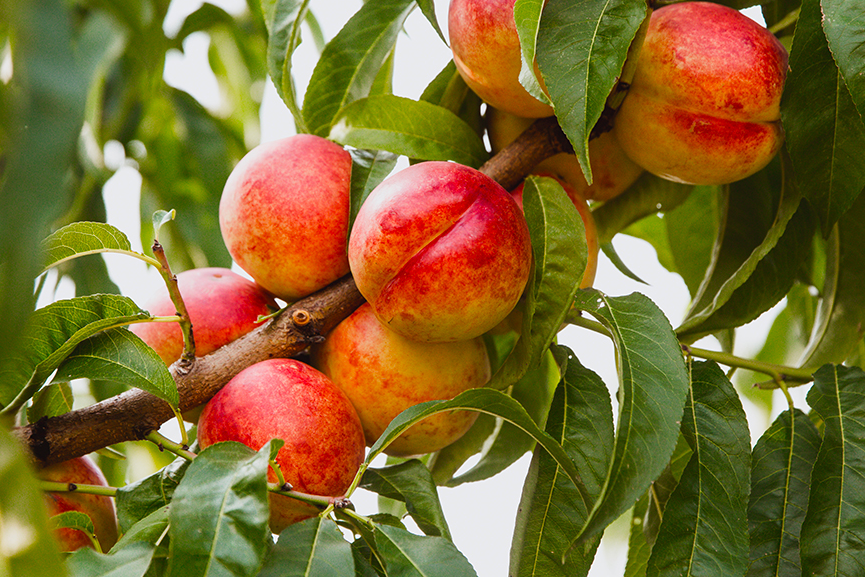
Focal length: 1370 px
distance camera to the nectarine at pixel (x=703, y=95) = 52.2 centimeters.
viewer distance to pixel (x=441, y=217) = 50.5 centimeters.
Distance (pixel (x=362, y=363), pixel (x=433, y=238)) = 6.3 centimeters.
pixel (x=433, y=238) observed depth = 50.7 centimeters.
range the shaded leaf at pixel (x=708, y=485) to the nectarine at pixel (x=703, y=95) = 14.6 centimeters.
